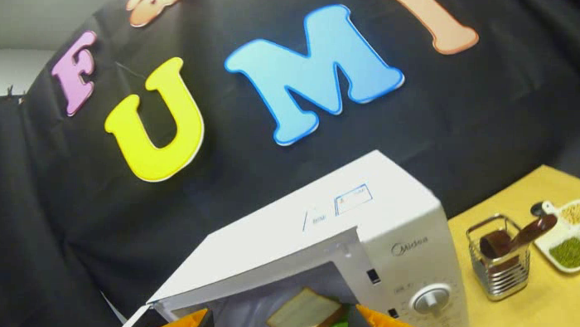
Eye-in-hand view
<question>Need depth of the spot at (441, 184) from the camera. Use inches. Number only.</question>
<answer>21.5</answer>
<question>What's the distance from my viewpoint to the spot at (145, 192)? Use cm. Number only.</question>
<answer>60.7</answer>
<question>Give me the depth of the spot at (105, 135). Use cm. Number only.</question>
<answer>60.4</answer>
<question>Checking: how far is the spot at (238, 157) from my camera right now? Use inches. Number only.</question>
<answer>23.1</answer>
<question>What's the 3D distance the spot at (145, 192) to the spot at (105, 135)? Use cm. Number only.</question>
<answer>22.4</answer>
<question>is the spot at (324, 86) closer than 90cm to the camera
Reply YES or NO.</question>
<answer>YES</answer>
